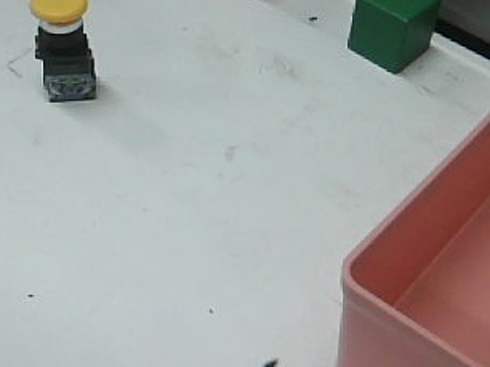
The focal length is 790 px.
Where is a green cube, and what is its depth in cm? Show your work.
Position in the image: (396, 12)
Edges: (356, 2), (429, 39)
Size in pixels = √((429 − 356)² + (39 − 2)²) = 82 px
Real size ≈ 6.6 cm
Depth = focal length × real size / size in pixels = 790 × 6.6 / 82 = 63.6 cm
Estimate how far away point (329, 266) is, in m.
0.49
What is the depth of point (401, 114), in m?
0.59
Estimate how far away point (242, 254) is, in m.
0.50
